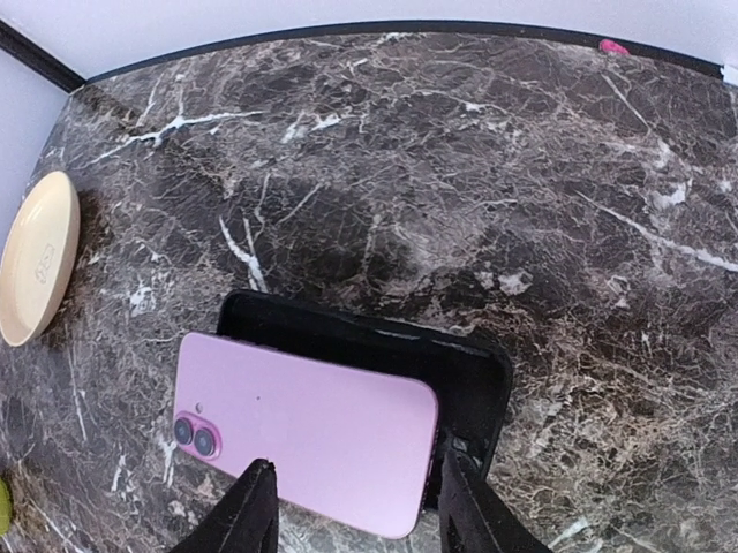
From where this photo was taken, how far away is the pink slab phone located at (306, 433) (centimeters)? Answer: Around 16 cm.
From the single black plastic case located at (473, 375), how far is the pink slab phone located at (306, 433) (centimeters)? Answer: They're about 8 cm apart.
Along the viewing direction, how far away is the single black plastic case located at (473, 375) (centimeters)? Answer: The single black plastic case located at (473, 375) sits about 15 cm away.
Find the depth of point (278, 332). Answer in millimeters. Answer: It's roughly 187 mm from the lens.
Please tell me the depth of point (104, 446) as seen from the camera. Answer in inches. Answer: Around 10 in.
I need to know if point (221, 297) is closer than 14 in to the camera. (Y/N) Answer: Y.
